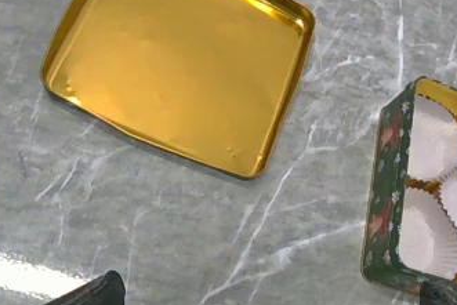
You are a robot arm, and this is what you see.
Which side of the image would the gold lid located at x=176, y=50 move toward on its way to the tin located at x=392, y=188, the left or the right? right
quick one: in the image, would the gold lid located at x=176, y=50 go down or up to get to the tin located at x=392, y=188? down
